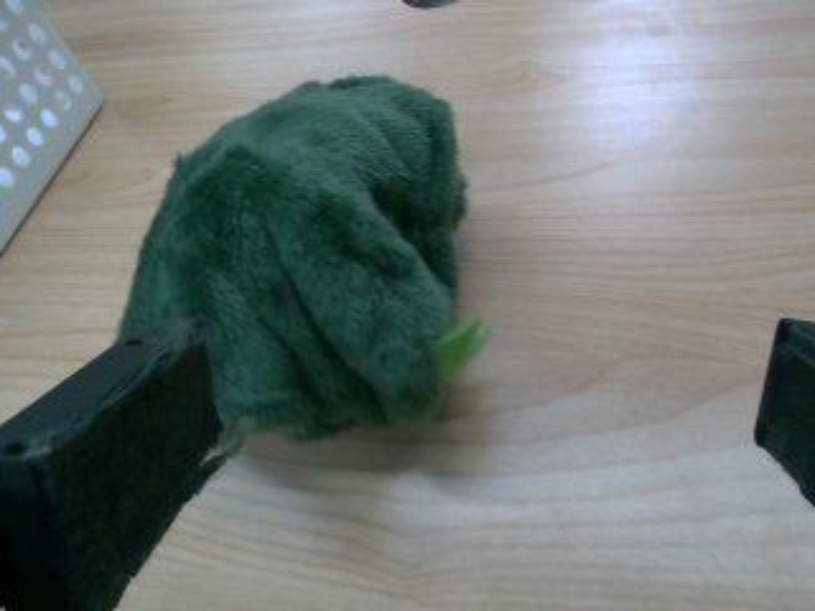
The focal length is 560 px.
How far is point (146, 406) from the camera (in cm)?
7.0
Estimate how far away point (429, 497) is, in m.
0.18
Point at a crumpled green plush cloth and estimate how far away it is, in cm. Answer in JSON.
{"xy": [322, 255], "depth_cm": 14.4}
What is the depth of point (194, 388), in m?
0.08
